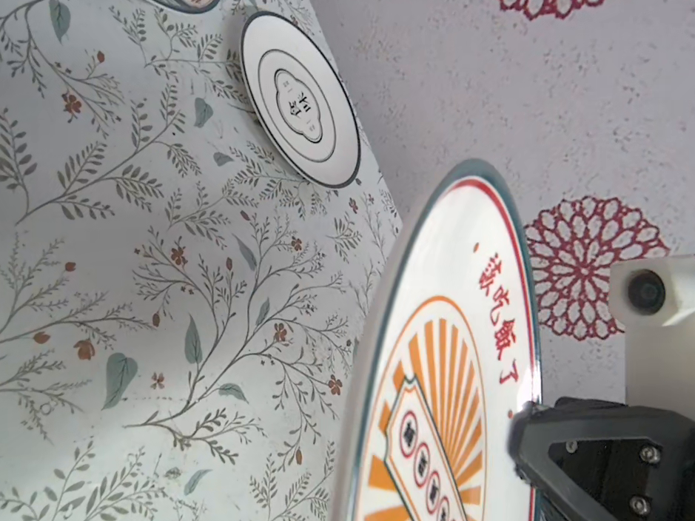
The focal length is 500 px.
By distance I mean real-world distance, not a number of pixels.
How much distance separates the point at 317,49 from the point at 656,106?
0.372 metres

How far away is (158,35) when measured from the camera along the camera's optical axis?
406mm

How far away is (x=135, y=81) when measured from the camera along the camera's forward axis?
1.210 ft

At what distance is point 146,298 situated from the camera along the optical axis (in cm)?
31.4

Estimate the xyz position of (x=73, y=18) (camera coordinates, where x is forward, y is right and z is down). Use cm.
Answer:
(34.2, -19.3, -15.7)

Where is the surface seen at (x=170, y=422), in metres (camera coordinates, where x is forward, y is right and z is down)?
(0.297, -0.113, 0.097)

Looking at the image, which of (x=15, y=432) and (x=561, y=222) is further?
(x=561, y=222)

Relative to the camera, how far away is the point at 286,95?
0.520m

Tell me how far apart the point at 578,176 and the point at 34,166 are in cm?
57.7

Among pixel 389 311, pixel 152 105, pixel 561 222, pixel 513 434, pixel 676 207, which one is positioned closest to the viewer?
pixel 389 311

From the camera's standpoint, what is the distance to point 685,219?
1.957 feet

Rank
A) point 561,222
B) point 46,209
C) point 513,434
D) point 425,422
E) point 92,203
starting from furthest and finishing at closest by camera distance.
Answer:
point 561,222 > point 92,203 > point 46,209 > point 513,434 > point 425,422

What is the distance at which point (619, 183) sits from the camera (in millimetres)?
615

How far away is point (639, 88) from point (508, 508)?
526 mm

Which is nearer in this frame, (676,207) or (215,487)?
(215,487)

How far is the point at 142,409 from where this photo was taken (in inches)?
11.22

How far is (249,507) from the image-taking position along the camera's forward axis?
0.324 metres

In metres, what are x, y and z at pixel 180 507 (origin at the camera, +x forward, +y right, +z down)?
(0.283, -0.103, 0.141)

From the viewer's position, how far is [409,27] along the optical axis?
0.672 meters

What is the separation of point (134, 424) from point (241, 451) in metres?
0.085

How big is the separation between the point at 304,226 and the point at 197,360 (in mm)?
189

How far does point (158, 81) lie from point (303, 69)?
0.210m

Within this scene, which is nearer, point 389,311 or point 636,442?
point 389,311
